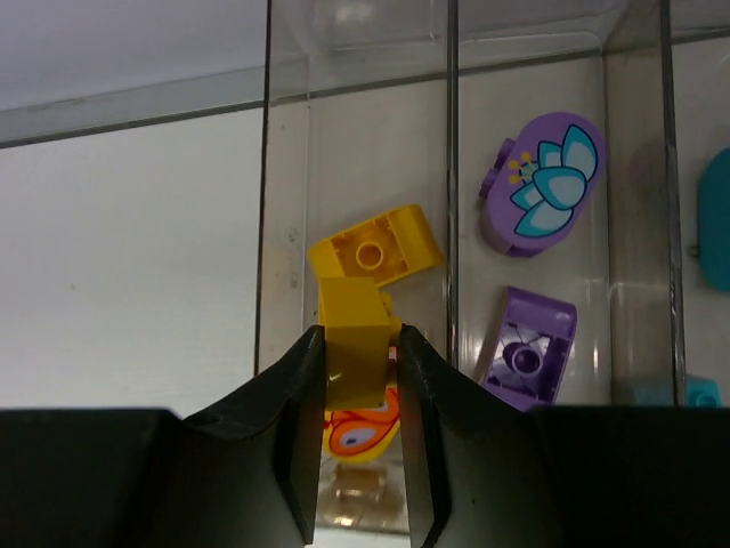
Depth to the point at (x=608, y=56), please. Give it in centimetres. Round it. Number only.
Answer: 23
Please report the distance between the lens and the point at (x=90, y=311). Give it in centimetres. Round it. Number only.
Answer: 26
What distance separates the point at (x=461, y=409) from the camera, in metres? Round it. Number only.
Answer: 0.08
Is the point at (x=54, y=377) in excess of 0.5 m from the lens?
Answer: No.
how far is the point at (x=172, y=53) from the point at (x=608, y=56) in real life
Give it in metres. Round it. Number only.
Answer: 0.24
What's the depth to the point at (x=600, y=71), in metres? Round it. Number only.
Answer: 0.23
